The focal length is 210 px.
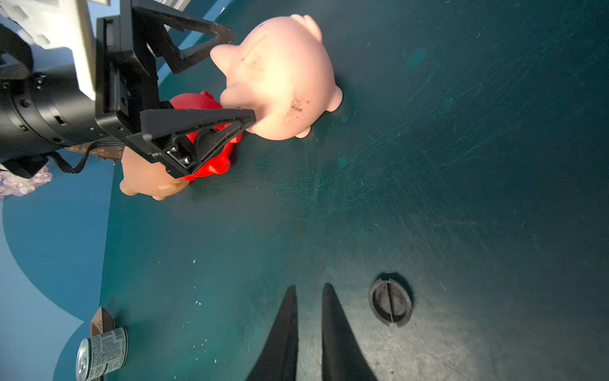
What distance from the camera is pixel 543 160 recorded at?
15.0 centimetres

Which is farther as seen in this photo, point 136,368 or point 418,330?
point 136,368

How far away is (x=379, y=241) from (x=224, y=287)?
239 mm

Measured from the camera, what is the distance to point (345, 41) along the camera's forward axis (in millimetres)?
261

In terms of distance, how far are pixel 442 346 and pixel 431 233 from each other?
0.080m

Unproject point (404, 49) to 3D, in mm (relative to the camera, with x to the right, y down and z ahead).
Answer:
(104, -127, 219)

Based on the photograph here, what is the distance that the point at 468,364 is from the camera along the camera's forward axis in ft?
0.510

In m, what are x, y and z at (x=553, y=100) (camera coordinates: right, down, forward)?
(0.179, -0.054, 0.152)

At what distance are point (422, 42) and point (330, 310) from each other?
0.788ft

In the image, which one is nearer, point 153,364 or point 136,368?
point 153,364

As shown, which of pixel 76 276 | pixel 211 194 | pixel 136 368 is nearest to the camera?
pixel 211 194

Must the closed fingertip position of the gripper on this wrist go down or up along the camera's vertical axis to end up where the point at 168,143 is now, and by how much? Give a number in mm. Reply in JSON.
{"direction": "up", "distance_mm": 79}

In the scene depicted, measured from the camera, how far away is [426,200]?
0.612ft

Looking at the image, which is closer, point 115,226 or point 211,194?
point 211,194

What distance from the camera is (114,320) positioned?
1.718ft

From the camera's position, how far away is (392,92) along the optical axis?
0.219 m

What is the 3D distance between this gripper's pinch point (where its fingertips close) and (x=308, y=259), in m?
0.151

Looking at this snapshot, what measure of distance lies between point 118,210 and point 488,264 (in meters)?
0.823

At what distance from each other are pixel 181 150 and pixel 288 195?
0.423 ft

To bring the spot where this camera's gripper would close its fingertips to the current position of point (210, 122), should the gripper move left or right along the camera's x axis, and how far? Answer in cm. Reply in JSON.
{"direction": "left", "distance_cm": 7.8}

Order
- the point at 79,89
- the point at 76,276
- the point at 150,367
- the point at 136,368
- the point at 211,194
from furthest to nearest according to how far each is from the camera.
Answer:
the point at 76,276, the point at 136,368, the point at 150,367, the point at 211,194, the point at 79,89

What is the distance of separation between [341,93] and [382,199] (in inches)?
4.86

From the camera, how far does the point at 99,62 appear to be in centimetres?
16.0

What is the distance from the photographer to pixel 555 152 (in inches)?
5.78

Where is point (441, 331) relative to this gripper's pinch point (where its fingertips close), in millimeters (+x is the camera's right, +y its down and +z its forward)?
(107, 59, 72)

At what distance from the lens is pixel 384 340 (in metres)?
0.188

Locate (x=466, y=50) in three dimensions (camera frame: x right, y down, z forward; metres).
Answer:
(0.144, -0.108, 0.187)
